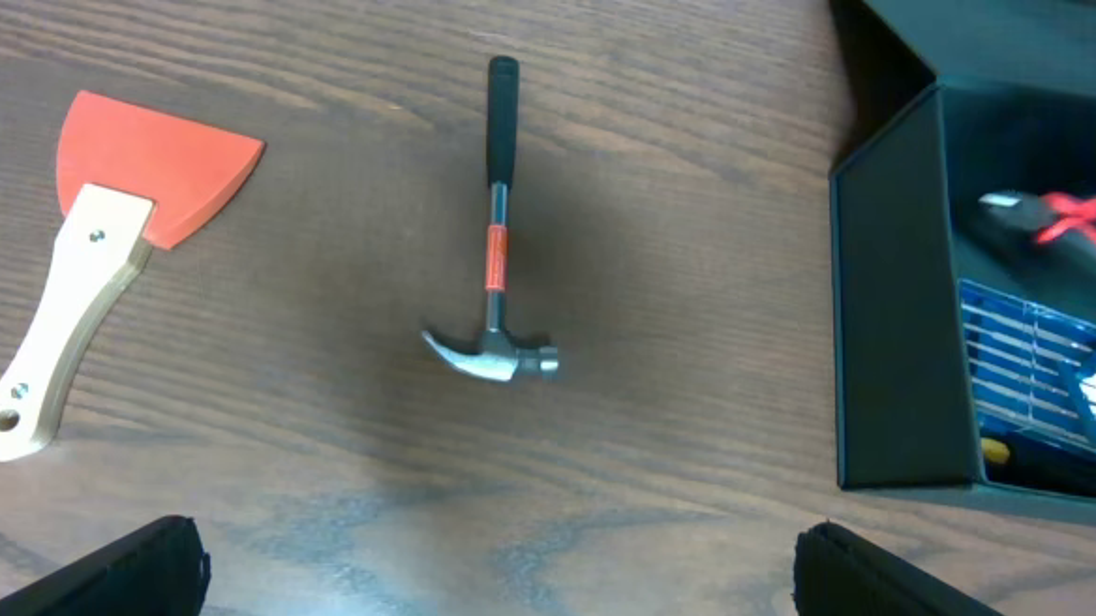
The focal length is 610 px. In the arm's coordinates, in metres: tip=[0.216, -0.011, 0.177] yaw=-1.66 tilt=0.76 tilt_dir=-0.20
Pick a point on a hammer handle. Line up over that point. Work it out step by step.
Hammer handle: at (503, 66)
Going straight down, the gripper lands at: (454, 535)
Gap right in the picture ≈ 0.019 m
Gap up in the picture ≈ 0.250 m
Picture right, in the arm's axes = (cos(yaw), sin(yaw)) = (cos(-1.66), sin(-1.66)) = (-0.089, -0.996)
Picture up, in the arm's axes = (-sin(yaw), cos(yaw)) = (0.996, -0.089)
Move = gap right × picture right + gap up × picture up = 0.019 × (-0.089, -0.996) + 0.250 × (0.996, -0.089) = (0.247, -0.041) m
New position = tip + move = (0.216, -0.011) + (0.247, -0.041) = (0.463, -0.052) m
Distance to move = √(0.247² + (-0.041)²) = 0.250 m
Lined up before moving (within 0.02 m)? 0.250 ≥ 0.02, so no
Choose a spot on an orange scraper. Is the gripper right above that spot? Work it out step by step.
Orange scraper: at (152, 169)
Going straight down, the gripper lands at: (454, 535)
Gap right in the picture ≈ -0.155 m
Gap up in the picture ≈ 0.171 m
Picture right, in the arm's axes = (cos(yaw), sin(yaw)) = (cos(-1.66), sin(-1.66)) = (-0.089, -0.996)
Picture up, in the arm's axes = (-sin(yaw), cos(yaw)) = (0.996, -0.089)
Move = gap right × picture right + gap up × picture up = -0.155 × (-0.089, -0.996) + 0.171 × (0.996, -0.089) = (0.184, 0.139) m
New position = tip + move = (0.216, -0.011) + (0.184, 0.139) = (0.400, 0.128) m
Distance to move = √(0.184² + 0.139²) = 0.231 m
Lined up (within 0.02 m)? 0.231 ≥ 0.02, so no
